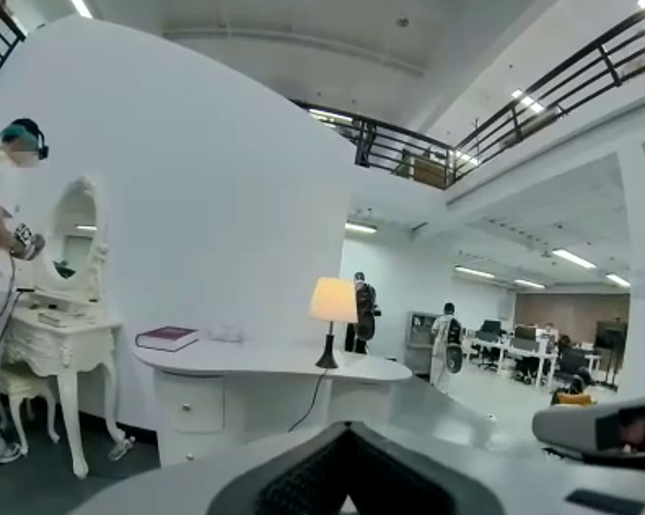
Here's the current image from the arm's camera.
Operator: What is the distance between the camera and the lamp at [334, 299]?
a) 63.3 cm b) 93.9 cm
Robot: b)
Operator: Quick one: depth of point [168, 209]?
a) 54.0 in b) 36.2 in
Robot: a)
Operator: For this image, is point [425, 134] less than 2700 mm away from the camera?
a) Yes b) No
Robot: b)
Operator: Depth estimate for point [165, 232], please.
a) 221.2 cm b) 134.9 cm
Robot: b)
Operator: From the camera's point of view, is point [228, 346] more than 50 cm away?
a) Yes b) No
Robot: a)
